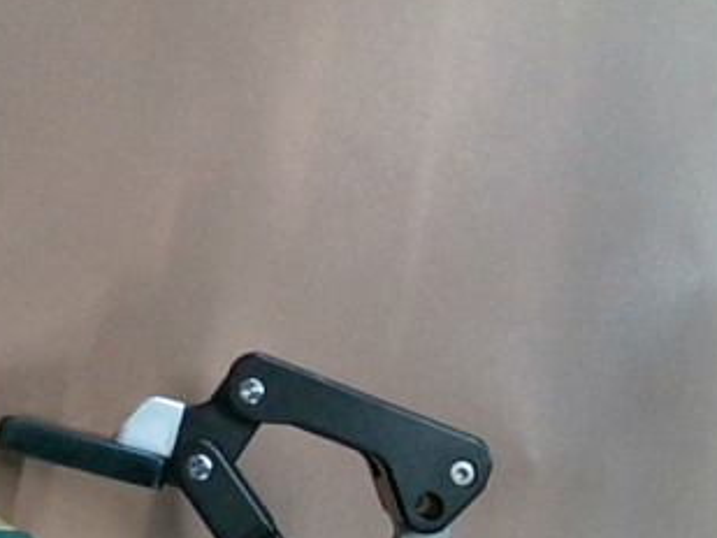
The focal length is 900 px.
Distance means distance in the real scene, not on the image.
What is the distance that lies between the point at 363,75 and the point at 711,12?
232 mm

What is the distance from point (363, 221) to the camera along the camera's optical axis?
281 millimetres

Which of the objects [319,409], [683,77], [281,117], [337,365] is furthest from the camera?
[683,77]

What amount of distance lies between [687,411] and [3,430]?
1.158ft

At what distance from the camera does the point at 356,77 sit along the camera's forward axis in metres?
0.27

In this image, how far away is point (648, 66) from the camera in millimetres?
400

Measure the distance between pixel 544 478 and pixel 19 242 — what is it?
23.9 centimetres

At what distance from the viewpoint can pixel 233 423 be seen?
7.52 inches

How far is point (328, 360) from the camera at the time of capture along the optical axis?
0.27 m

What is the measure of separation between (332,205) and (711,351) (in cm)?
26.6

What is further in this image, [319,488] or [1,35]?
[319,488]

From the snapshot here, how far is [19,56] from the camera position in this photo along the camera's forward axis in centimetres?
19.6

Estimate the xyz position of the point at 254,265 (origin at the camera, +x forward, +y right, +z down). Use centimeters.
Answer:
(24.9, -3.0, -0.1)

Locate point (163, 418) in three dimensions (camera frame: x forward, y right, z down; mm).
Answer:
(189, -42, 32)

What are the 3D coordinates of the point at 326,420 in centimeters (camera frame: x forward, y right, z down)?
(19.0, -0.7, 3.2)

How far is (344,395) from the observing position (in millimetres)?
191

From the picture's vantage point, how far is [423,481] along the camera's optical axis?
0.625 feet

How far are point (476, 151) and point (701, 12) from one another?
0.17 metres

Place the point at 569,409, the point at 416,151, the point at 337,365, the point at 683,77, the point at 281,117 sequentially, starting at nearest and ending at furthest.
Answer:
the point at 281,117
the point at 337,365
the point at 416,151
the point at 569,409
the point at 683,77

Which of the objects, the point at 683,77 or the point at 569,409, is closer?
the point at 569,409

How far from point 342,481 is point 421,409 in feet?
0.13

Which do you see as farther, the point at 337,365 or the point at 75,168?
the point at 337,365

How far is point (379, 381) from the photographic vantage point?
0.952 feet
